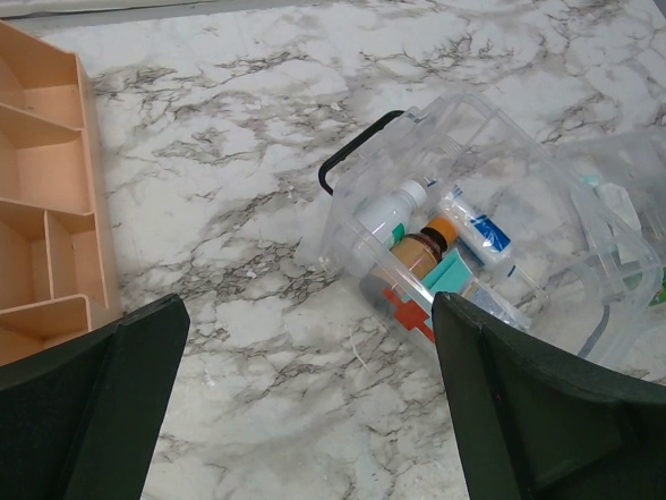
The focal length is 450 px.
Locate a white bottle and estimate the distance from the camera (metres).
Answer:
(383,210), 0.391 metres

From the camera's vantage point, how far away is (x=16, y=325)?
0.978 feet

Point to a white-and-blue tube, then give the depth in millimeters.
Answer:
(476, 225), 413 millimeters

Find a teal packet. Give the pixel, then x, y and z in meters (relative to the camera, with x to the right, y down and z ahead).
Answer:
(453, 277), at (0.104, 0.023, 0.385)

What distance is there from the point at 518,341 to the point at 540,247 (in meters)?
0.399

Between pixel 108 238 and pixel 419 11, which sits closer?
pixel 108 238

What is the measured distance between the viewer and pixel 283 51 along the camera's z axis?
1.595 ft

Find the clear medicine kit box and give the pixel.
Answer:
(468, 140)

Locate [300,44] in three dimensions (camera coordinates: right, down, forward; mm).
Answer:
(-36, -229, 493)

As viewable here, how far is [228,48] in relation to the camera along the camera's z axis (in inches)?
18.73

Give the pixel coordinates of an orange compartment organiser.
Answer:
(32, 196)

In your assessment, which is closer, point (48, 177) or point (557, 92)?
point (48, 177)

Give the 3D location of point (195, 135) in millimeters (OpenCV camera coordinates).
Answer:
(-135, -112, 433)

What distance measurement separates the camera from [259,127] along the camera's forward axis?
449 millimetres

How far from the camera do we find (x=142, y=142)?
42.2 cm

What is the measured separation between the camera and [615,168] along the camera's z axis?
50.9 cm

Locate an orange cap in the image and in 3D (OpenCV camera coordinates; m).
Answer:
[445, 230], at (0.102, -0.017, 0.404)

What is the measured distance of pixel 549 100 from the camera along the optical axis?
527 mm

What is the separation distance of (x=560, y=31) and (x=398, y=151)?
32.7cm

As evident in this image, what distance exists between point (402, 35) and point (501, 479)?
0.527 m

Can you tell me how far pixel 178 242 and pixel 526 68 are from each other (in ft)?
1.493

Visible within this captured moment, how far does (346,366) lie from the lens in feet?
1.262

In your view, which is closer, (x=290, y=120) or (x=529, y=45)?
(x=290, y=120)
